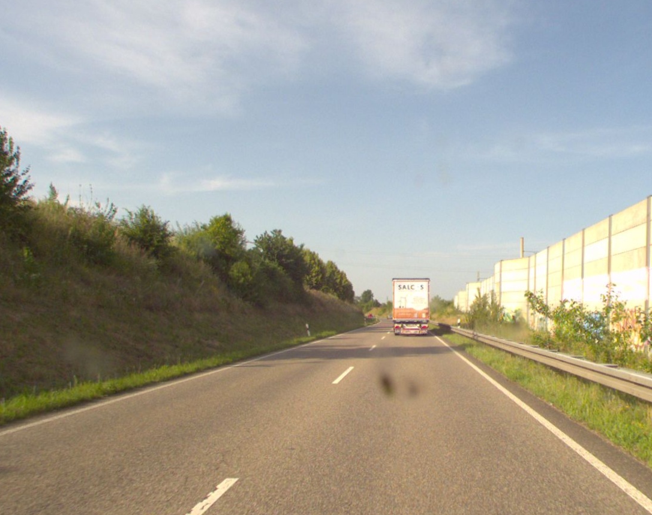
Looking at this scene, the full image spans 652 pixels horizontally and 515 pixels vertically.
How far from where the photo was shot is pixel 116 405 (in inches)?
411

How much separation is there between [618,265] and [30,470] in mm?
26377

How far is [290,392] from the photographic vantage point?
1161 cm

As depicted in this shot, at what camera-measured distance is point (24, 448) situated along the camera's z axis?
7.02 metres

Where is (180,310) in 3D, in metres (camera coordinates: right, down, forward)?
(-6.85, 2.66, 29.53)

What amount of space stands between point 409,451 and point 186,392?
265 inches

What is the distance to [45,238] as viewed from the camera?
81.4ft

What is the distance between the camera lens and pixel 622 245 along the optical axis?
26.0 m

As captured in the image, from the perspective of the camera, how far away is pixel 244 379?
46.6 ft

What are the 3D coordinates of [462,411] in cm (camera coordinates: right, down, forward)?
(219, 240, 878)

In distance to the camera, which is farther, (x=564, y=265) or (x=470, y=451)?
(x=564, y=265)

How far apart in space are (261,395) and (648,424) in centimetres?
682

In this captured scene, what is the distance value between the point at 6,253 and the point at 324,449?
18230 mm

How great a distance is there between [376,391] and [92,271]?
1802cm

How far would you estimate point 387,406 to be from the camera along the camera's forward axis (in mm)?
9487

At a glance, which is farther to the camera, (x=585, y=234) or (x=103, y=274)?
(x=585, y=234)

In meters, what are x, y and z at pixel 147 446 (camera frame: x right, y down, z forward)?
(-2.06, 2.23, 7.04)

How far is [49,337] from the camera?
1720 centimetres

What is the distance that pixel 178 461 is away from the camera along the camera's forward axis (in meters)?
6.17

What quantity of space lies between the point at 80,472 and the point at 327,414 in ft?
12.4

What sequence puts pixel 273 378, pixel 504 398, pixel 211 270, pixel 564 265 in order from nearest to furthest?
pixel 504 398, pixel 273 378, pixel 564 265, pixel 211 270

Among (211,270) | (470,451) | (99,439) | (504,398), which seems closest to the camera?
(470,451)

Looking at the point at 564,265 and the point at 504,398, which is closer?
the point at 504,398
